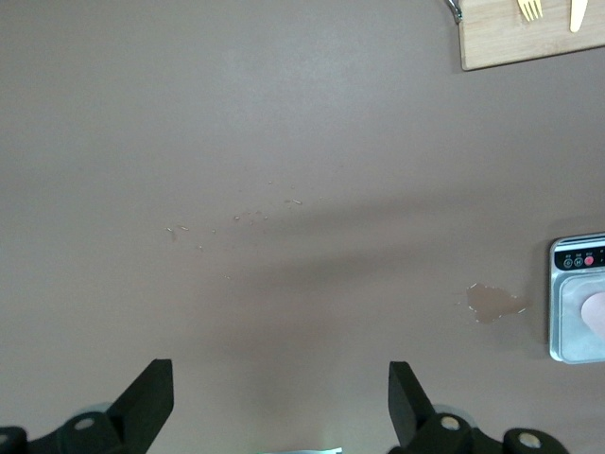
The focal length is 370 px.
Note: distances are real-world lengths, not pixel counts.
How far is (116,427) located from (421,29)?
537 mm

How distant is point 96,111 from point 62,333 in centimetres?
38.1

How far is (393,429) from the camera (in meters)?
0.645

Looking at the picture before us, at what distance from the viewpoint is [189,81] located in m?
0.510

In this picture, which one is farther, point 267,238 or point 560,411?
point 560,411

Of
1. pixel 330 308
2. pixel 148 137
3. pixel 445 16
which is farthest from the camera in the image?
pixel 330 308

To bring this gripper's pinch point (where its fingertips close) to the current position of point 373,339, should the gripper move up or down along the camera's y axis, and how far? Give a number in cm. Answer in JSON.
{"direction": "down", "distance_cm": 11.5}

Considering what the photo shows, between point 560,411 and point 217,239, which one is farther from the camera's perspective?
point 560,411

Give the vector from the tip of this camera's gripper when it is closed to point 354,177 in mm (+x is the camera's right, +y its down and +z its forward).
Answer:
(81, -141, 371)

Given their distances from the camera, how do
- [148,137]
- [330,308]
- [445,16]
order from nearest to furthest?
[445,16] → [148,137] → [330,308]

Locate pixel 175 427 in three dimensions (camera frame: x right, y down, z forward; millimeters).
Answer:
(-238, 358, 664)

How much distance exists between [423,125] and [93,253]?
0.544 m

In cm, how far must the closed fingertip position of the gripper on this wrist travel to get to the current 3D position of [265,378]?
50.7

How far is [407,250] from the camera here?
1.840 ft

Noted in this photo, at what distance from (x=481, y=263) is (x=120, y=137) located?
574mm

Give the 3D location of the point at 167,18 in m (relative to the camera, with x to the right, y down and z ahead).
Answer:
(-0.186, -0.287, 0.490)

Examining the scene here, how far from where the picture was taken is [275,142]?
1.728 ft

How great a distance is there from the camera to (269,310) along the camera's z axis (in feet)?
1.958

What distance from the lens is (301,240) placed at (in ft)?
1.849

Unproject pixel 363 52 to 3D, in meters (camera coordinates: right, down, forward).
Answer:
(0.078, -0.241, 0.491)

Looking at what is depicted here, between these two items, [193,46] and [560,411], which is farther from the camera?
[560,411]

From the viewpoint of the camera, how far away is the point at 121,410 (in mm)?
114

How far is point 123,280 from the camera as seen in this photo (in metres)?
0.594

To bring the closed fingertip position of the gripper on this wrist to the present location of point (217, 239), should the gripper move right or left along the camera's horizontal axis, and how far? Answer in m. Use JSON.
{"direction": "left", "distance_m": 0.125}

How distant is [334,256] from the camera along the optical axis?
1.865 ft

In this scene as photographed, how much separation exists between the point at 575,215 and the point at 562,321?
158 mm

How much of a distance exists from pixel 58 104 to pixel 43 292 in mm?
307
